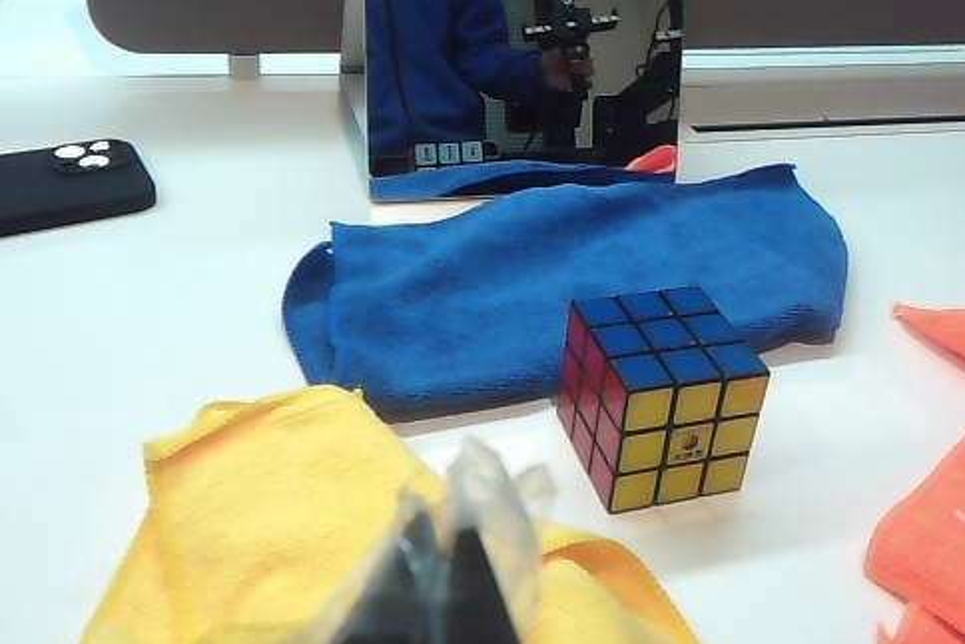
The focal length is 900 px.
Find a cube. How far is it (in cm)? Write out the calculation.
Location: (662, 387)
Edge pixels: (648, 292), (678, 499)
Size in pixels = √((678 - 648)² + (499 - 292)²) = 209 px
True size ≈ 7.8 cm
Distance = focal length × true size / size in pixels = 900 × 7.8 / 209 = 33.6 cm
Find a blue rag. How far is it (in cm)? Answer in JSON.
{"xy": [441, 316], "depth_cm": 41.7}
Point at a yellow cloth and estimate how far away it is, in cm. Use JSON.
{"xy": [274, 491], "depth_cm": 29.8}
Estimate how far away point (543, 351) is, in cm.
39.6
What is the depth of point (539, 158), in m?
0.562
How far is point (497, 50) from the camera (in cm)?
54.2
